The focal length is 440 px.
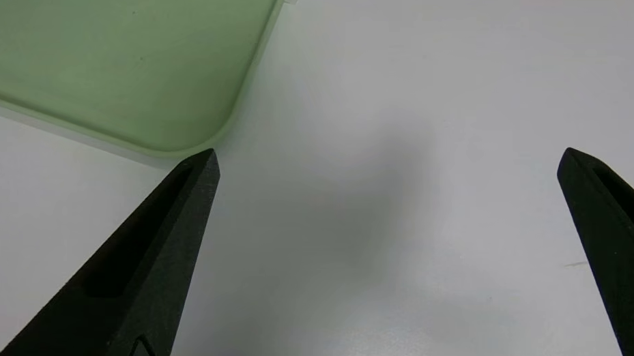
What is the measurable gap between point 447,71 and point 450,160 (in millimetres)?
53

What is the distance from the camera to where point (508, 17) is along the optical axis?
10.22 inches

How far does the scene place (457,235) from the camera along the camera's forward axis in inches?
9.08

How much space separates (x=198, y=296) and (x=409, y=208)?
0.378 ft

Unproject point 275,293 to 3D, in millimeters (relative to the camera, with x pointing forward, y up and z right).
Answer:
(221, -57, -20)

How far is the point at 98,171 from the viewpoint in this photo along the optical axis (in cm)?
22.9

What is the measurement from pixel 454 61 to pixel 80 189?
0.692 ft

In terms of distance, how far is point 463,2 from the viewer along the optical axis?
10.24 inches

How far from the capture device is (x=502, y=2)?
26.1 centimetres

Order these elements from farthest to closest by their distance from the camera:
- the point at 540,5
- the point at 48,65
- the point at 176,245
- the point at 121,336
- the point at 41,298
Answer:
the point at 540,5 → the point at 48,65 → the point at 41,298 → the point at 176,245 → the point at 121,336

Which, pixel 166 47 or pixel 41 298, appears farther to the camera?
pixel 166 47

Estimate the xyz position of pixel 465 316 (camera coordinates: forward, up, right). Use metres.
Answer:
(0.222, -0.072, 0.076)

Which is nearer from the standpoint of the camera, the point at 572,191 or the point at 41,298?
the point at 572,191

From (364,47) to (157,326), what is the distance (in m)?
0.205

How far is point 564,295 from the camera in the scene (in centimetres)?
22.6

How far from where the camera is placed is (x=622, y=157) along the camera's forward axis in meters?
0.245

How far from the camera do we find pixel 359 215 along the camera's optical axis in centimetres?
23.0

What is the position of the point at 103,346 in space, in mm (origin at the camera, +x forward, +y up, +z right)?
(64, -24, -30)

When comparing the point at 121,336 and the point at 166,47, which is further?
the point at 166,47

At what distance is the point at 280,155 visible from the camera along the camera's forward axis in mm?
235

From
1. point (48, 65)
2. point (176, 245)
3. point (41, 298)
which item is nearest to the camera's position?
point (176, 245)

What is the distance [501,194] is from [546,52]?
0.094 meters

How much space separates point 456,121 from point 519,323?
113 mm
